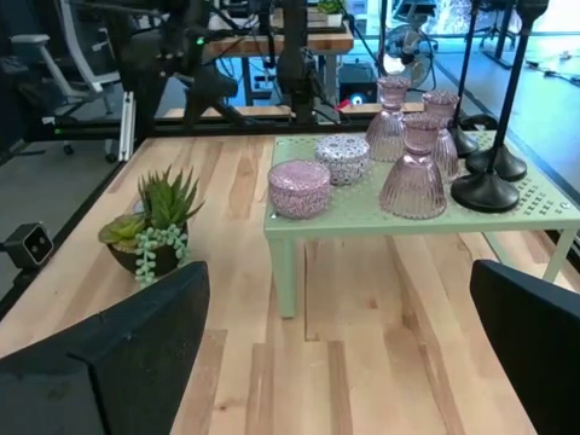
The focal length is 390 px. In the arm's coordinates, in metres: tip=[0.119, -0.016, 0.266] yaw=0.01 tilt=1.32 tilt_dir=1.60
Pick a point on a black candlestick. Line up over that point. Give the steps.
Black candlestick: at (486, 193)
Going straight down, the gripper lands: below the picture
Gap right in the picture: about 0.158 m
Gap up in the picture: about 0.262 m
Picture right, in the arm's axes = (cos(yaw), sin(yaw)) = (cos(0.01), sin(0.01)) = (1.000, 0.010)
Picture up, in the arm's axes = (-sin(yaw), cos(yaw)) = (-0.010, 1.000)
Move = gap right * picture right + gap up * picture up = 0.158 * (1.000, 0.010) + 0.262 * (-0.010, 1.000) = (0.155, 0.264) m
New position = tip + move = (0.119, -0.016) + (0.155, 0.264) = (0.274, 0.248) m
Distance to move = sqrt(0.155^2 + 0.264^2) = 0.306 m
Lined up before the move (within 0.02 m)? 0.306 >= 0.02, so no
